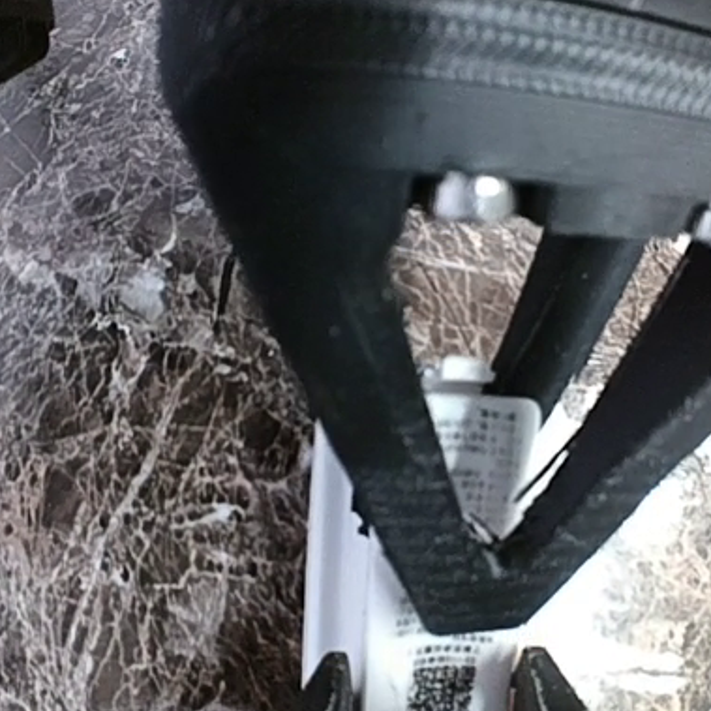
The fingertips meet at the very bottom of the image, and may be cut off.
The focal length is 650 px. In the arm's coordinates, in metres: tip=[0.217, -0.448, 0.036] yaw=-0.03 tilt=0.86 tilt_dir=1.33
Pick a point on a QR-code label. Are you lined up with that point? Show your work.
QR-code label: at (441, 689)
Where the gripper would land if it went straight down: (438, 678)
Offset right in the image: about 0.000 m
Offset up in the image: about -0.001 m
Image right, in the arm's axes = (cos(yaw), sin(yaw)) = (cos(-0.03), sin(-0.03)) = (1.000, -0.030)
Image up, in the arm's axes = (-sin(yaw), cos(yaw)) = (0.030, 1.000)
Move = offset right * image right + offset up * image up = 0.000 * (1.000, -0.030) + (-0.001) * (0.030, 1.000) = (0.000, -0.001) m
Goal = tip + move = (0.217, -0.448) + (0.000, -0.001) = (0.217, -0.449) m
Distance to move = sqrt(0.000^2 + (-0.001)^2) = 0.001 m
Lined up (within 0.02 m)? 0.001 < 0.02, so yes
